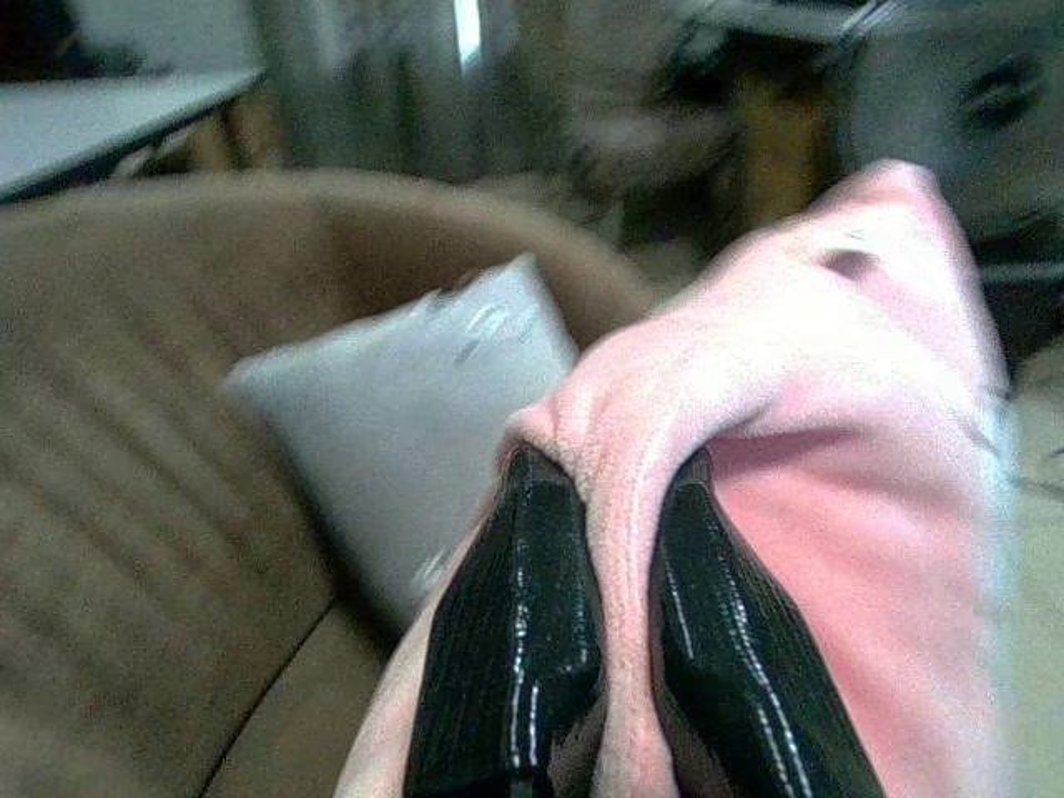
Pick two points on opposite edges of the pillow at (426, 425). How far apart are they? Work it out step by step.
Actual span ≈ 25.4 cm
Edges: (313, 501), (565, 334)
Span in the image = sqrt((565 - 313)^2 + (501 - 334)^2) = 302 px
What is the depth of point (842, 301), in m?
0.16
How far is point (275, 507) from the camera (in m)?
0.56
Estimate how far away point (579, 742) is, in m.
0.06
